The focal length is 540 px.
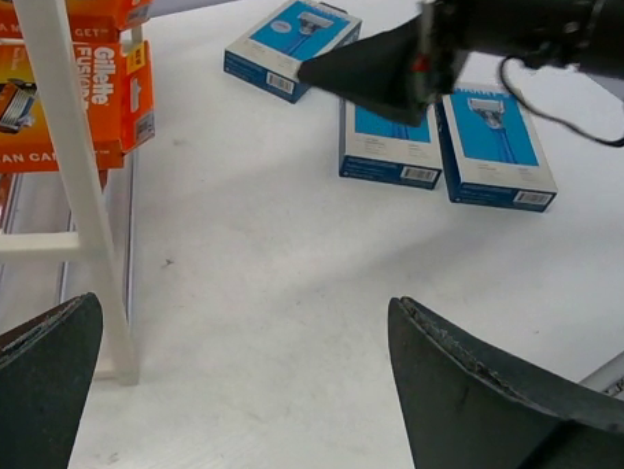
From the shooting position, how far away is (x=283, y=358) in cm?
47.7

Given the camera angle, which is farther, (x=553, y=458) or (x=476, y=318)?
(x=476, y=318)

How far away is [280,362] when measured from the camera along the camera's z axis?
1.557 ft

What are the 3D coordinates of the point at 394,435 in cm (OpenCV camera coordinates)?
(6.8, 16.7, 45.2)

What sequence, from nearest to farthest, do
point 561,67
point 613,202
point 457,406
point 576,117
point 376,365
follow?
point 457,406, point 561,67, point 376,365, point 613,202, point 576,117

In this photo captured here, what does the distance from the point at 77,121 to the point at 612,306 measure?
0.55 m

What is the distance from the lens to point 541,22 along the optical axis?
0.27 metres

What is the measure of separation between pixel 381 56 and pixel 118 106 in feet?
0.56

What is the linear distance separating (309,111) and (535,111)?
0.32 meters

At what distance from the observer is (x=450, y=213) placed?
0.62m

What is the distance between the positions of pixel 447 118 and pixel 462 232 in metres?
0.16

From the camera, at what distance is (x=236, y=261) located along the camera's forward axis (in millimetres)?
533

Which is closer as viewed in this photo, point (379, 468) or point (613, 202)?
point (379, 468)

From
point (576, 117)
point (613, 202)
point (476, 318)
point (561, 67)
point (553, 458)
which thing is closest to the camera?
point (553, 458)

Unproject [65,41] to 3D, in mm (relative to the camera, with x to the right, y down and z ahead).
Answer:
(-95, -74, 200)

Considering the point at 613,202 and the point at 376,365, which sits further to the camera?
the point at 613,202

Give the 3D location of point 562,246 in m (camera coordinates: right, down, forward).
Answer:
(0.276, 0.013, 0.619)

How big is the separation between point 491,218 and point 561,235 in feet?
0.26

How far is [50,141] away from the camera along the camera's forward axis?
0.994 ft

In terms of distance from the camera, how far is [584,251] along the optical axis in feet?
2.03

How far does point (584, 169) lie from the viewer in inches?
27.86

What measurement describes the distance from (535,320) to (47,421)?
523 mm

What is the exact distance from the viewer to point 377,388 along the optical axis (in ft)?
1.56
